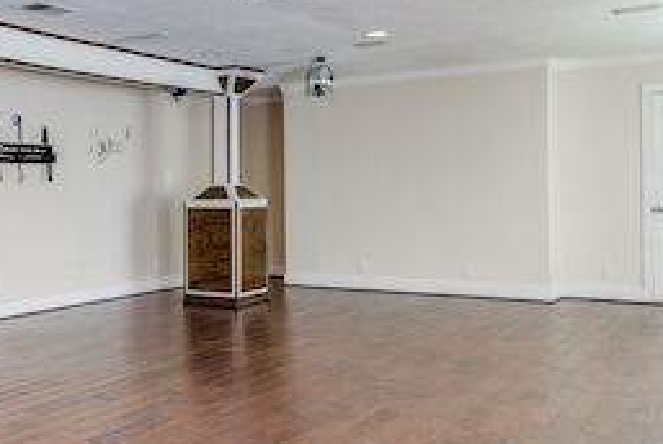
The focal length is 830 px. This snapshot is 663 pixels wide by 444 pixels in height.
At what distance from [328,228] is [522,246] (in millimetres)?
2117

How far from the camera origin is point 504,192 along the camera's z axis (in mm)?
9163

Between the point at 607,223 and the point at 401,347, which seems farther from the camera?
the point at 607,223

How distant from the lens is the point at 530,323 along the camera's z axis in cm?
758

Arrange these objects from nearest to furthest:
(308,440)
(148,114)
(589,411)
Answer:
(308,440), (589,411), (148,114)

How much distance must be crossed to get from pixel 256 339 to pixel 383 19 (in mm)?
2648

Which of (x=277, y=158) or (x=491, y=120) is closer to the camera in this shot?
(x=491, y=120)

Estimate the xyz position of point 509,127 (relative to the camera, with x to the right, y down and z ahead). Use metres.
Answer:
(1.74, -0.97, 9.09)

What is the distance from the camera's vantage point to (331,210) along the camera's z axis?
32.5 feet

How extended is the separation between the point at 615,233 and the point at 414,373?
4.30m

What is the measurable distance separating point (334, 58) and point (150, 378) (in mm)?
4226

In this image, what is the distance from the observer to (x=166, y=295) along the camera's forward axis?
361 inches

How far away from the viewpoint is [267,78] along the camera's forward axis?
9.34 metres

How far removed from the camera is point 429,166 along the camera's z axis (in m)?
9.45

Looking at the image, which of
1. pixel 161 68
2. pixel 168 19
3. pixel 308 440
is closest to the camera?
pixel 308 440

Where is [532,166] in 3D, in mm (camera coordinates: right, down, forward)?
(1944, -570, 9038)

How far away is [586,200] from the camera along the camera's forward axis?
9.19 m

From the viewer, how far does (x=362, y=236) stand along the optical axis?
32.1 ft

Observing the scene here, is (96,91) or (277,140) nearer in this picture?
(96,91)

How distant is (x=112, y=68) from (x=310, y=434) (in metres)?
4.46

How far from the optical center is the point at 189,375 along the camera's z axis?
5230mm

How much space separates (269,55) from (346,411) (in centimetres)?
438

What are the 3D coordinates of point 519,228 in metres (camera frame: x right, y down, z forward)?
(1.83, 0.06, 9.11)
